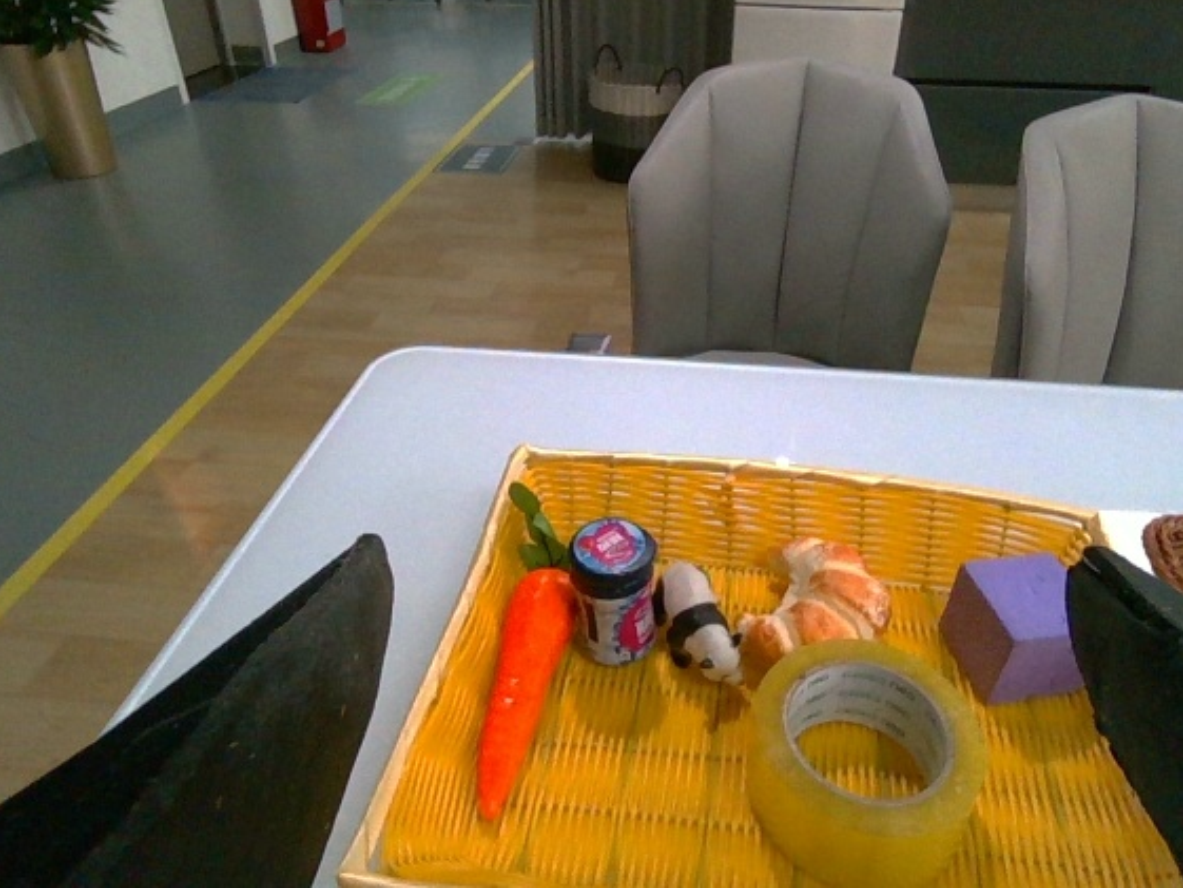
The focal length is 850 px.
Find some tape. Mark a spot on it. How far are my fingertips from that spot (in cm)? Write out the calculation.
Where the fingertips would meet: pixel (717, 571), depth ≈ 10.2 cm
Tape: pixel (844, 836), depth ≈ 37.1 cm
Ahead = object depth - fingertip depth = 37.1 - 10.2 = 26.9 cm
Right of the fingertips ≈ 8.0 cm
Down from the fingertips ≈ 17.5 cm
Straight-line distance = √(ahead² + right² + down²) = √(26.9² + 8.0² + 17.5²) = 33.1 cm
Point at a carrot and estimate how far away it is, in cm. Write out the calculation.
Pixel: (540, 614)
Edges: (489, 820), (552, 568)
Size in pixels = √((552 - 489)² + (820 - 568)²) = 260 px
Actual size ≈ 13.9 cm
Depth = focal length · actual size / size in pixels = 850 · 13.9 / 260 = 45.4 cm
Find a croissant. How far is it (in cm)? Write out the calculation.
Pixel: (836, 597)
Edges: (739, 629), (869, 574)
Size in pixels = √((869 - 739)² + (629 - 574)²) = 141 px
Actual size ≈ 8.3 cm
Depth = focal length · actual size / size in pixels = 850 · 8.3 / 141 = 50.0 cm
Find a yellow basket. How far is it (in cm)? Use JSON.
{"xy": [629, 798], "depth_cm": 42.9}
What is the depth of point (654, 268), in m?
1.08
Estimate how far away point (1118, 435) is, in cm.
73.8
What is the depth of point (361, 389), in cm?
79.1
